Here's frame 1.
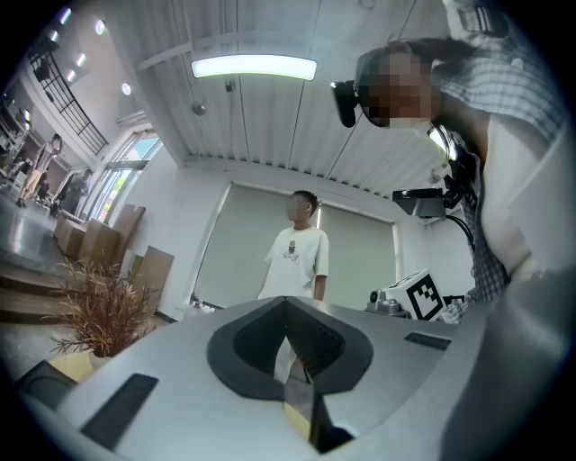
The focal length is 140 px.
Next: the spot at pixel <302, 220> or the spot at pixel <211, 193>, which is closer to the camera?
the spot at pixel <302, 220>
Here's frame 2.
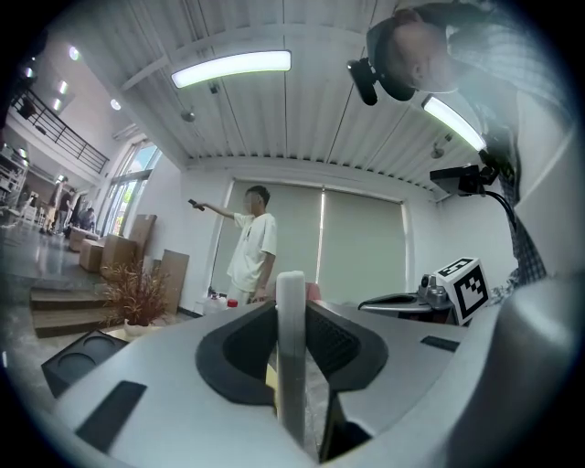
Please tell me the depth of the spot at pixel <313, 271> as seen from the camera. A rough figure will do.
approx. 2.2 metres
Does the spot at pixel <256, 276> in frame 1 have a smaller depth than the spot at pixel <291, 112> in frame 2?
no
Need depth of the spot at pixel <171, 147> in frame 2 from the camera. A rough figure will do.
approx. 1.8 metres
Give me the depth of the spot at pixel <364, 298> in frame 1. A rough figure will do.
approx. 2.0 metres
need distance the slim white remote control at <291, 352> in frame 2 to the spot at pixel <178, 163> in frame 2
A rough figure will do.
approx. 3.3 metres
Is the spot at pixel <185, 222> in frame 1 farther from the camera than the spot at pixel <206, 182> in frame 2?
no
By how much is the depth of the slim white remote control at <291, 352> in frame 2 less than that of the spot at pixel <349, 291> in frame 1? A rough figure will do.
2.0 metres
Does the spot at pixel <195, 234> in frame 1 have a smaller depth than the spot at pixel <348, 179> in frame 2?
yes
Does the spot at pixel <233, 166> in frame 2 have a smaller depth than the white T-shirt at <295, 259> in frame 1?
no
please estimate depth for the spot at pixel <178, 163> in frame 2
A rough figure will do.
approx. 2.1 metres
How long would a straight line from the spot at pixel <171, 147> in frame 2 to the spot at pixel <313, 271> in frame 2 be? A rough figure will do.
approx. 3.3 metres
